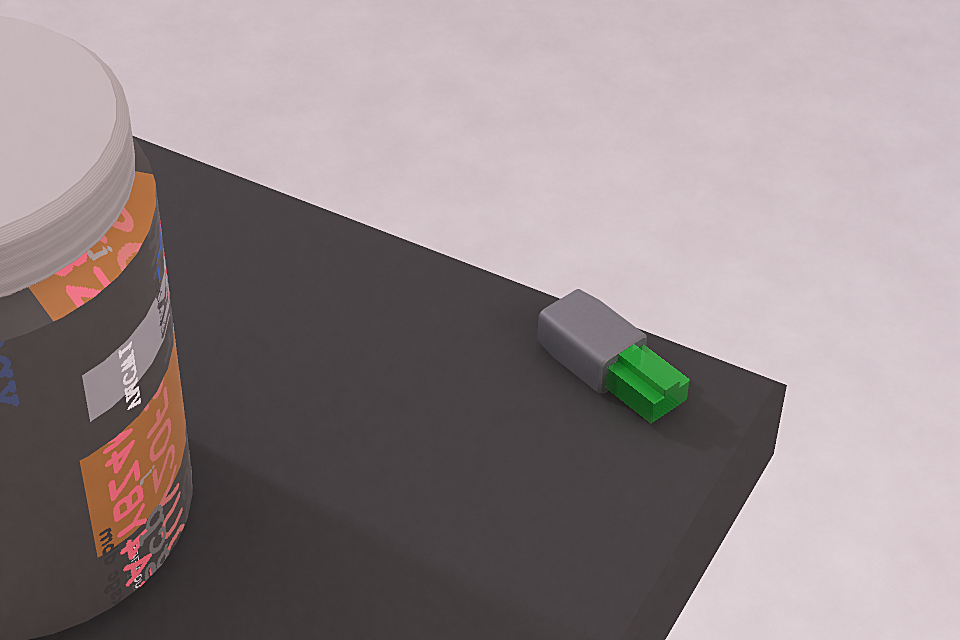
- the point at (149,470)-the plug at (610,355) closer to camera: point at (149,470)
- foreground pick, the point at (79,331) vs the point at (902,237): point at (79,331)
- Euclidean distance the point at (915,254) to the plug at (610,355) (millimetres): 1308
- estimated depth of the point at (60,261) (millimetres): 323
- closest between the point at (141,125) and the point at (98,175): point at (98,175)
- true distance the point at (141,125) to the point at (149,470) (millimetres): 1463
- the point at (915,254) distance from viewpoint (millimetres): 1685
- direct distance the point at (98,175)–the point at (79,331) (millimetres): 28
